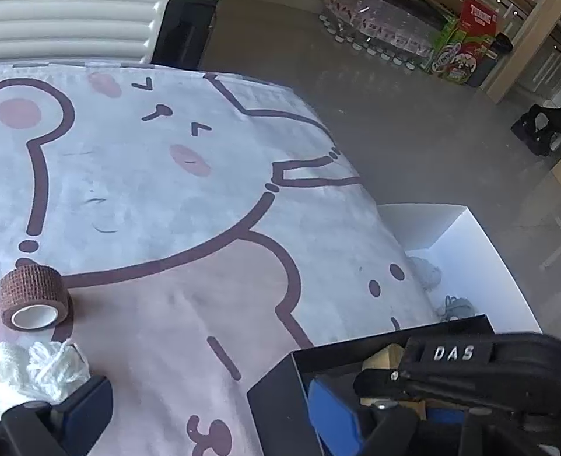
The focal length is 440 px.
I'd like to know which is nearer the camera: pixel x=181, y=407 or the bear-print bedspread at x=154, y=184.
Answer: pixel x=181, y=407
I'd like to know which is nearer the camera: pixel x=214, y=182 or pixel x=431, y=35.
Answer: pixel x=214, y=182
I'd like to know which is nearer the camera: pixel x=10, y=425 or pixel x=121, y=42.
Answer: pixel x=10, y=425
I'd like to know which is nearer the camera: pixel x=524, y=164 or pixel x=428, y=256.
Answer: pixel x=428, y=256
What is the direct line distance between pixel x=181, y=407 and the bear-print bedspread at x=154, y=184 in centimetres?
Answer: around 19.6 centimetres
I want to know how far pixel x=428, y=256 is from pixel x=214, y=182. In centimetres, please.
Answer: around 47.4 centimetres
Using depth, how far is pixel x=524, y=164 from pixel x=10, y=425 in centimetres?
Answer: around 171.1 centimetres
